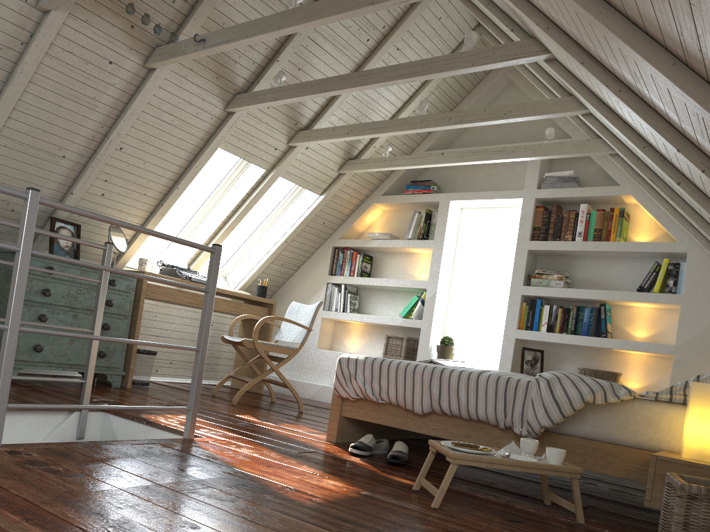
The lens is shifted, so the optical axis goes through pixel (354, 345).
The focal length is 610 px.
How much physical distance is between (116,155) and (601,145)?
9.77ft

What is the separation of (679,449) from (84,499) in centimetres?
193

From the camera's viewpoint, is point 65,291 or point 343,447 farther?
point 65,291

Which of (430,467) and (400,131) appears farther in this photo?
(400,131)

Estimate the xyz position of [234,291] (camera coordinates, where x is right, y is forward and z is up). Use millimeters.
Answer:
(-957, 4822, 421)

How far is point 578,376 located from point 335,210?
3281 mm

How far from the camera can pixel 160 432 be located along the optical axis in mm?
2834

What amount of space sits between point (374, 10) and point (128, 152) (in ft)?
6.54

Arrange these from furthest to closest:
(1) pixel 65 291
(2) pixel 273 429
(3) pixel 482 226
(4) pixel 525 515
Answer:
(3) pixel 482 226 → (1) pixel 65 291 → (2) pixel 273 429 → (4) pixel 525 515

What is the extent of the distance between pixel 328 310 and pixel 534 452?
3516 mm

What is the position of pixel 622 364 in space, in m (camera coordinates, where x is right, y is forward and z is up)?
(1.84, 4.18, -0.13)

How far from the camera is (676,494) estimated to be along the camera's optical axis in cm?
168

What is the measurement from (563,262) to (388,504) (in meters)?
3.14

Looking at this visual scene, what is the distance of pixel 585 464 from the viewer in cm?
234

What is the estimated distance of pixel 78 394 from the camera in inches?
135

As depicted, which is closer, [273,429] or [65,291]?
[273,429]

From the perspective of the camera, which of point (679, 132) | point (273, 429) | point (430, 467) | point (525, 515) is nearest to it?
point (679, 132)

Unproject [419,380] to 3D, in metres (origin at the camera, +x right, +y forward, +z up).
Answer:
(0.29, 2.72, -0.16)

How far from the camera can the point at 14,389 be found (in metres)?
3.26

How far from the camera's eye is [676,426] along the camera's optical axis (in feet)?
7.12

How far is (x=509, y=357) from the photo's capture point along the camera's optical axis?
4.45 metres

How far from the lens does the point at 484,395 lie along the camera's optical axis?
2537 mm

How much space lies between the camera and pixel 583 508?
2.30m
